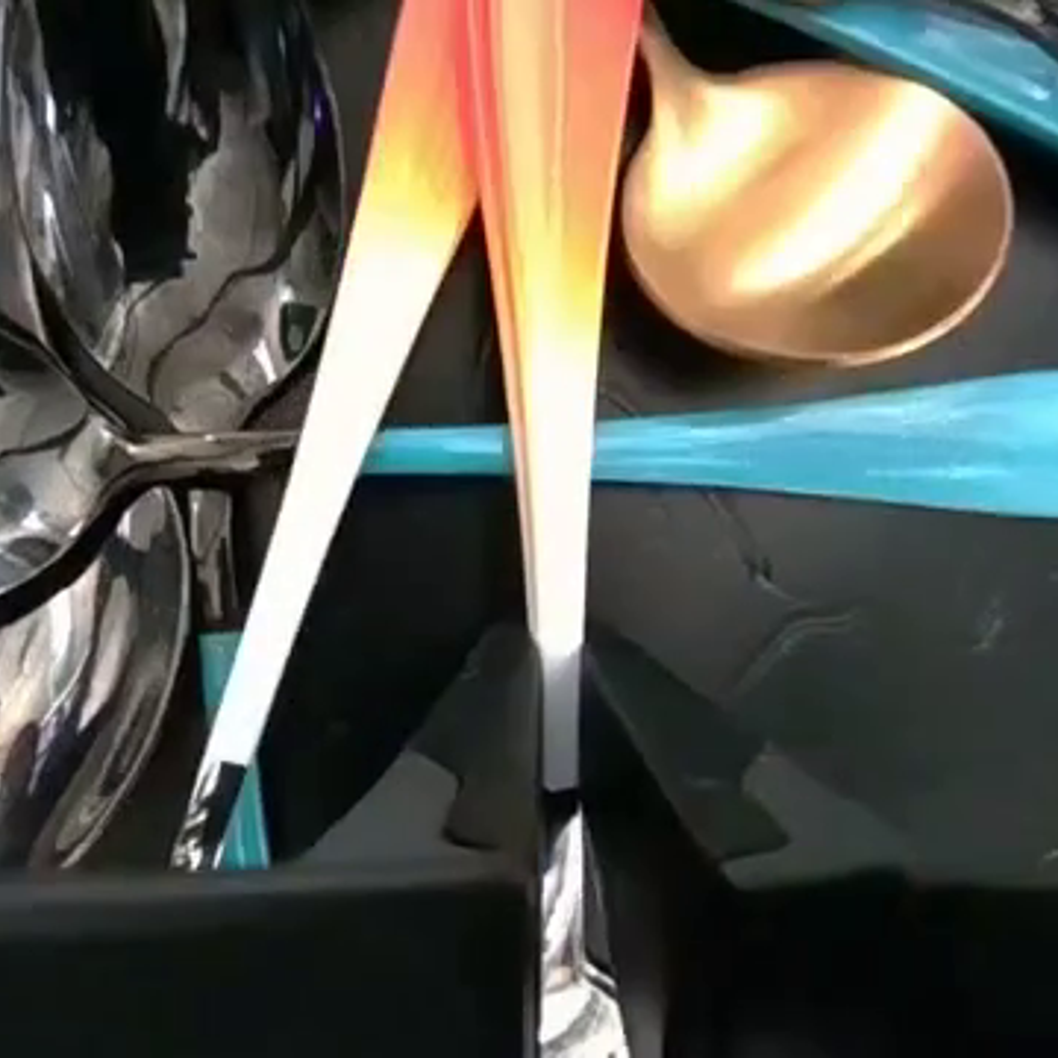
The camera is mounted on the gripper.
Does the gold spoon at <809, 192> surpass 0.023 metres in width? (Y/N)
Y

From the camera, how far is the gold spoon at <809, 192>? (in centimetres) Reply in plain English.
Looking through the camera, the gold spoon at <809, 192> is about 11 centimetres away.

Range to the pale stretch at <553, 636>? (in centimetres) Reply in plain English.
The pale stretch at <553, 636> sits 10 centimetres from the camera.

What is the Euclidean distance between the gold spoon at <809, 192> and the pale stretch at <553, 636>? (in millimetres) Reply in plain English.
The segment joining the gold spoon at <809, 192> and the pale stretch at <553, 636> has a length of 61 millimetres.

